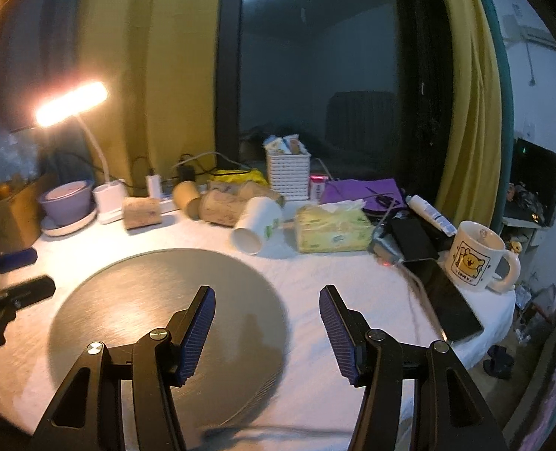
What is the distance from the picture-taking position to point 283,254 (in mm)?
365

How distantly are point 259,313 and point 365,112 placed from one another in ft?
2.93

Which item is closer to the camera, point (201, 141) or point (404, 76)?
point (201, 141)

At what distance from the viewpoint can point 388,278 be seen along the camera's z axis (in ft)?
1.00

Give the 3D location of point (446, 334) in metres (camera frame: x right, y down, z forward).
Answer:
(0.200, 0.126, 0.194)

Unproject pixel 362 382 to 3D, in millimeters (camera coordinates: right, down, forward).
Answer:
(30, 54, 62)

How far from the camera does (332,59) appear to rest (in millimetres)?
649

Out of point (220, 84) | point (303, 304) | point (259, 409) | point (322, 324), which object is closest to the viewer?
point (259, 409)

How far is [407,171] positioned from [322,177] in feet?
2.05

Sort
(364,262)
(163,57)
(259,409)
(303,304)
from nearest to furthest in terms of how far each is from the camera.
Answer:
(259,409), (303,304), (364,262), (163,57)

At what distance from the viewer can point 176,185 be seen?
1.769ft

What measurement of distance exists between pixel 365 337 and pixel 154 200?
18.44 inches

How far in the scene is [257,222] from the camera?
351 millimetres

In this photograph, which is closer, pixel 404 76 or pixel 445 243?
pixel 445 243

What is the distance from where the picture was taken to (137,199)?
410 millimetres

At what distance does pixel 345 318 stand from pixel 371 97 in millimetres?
988

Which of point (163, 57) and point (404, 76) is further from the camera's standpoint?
point (404, 76)

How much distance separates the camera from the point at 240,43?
48.9 centimetres

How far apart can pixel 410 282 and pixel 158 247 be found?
1.371ft

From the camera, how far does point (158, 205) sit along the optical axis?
43.0 cm

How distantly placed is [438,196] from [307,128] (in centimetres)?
64.2

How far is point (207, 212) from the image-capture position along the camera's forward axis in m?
0.43

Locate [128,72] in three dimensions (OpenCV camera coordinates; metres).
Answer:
(-0.344, -0.365, 0.366)
